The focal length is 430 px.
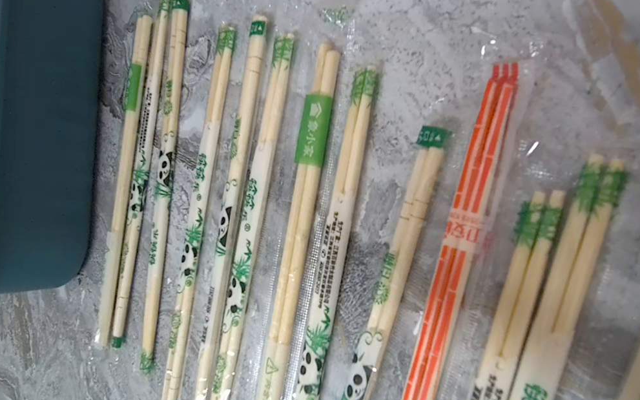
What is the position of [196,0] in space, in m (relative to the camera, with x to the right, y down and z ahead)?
(-0.069, -0.103, 0.262)

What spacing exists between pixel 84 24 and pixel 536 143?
0.978ft

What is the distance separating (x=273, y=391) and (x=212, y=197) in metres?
0.100

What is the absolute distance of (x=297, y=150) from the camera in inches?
7.47

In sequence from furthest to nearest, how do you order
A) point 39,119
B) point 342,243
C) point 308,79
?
1. point 39,119
2. point 308,79
3. point 342,243

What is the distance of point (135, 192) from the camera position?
269 millimetres

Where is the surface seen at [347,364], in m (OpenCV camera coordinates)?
(0.011, 0.062, 0.169)

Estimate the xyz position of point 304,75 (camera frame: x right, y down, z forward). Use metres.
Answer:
(-0.006, -0.049, 0.197)

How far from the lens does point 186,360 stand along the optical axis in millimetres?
231

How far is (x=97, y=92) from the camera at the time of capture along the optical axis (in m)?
0.328

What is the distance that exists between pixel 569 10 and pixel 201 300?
0.198m

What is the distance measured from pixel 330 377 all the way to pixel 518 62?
0.418 ft

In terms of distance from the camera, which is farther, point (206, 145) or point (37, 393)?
point (37, 393)

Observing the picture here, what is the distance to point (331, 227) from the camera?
0.176 m

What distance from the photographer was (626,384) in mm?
109

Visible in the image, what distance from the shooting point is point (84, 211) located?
30.9 cm

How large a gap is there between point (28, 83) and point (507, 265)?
11.22 inches

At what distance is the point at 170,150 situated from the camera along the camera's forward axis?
0.260 meters

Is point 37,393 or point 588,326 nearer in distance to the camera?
point 588,326

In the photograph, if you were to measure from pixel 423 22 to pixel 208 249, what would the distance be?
0.474 feet

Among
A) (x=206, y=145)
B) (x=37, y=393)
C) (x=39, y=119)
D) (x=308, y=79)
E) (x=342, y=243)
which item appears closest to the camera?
(x=342, y=243)

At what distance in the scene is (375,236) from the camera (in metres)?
0.170

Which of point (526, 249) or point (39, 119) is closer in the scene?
point (526, 249)
